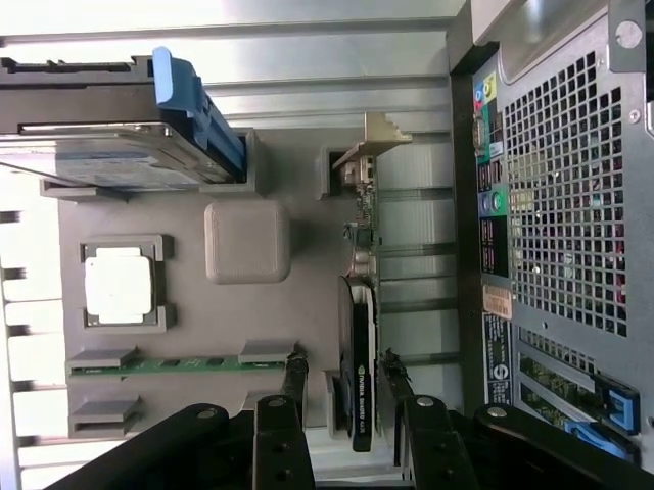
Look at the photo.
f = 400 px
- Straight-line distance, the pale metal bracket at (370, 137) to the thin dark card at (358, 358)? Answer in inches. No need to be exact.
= 4
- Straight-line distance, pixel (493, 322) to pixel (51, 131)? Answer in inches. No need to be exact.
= 10
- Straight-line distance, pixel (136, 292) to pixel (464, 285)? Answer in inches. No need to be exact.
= 9
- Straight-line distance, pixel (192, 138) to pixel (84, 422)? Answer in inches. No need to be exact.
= 8
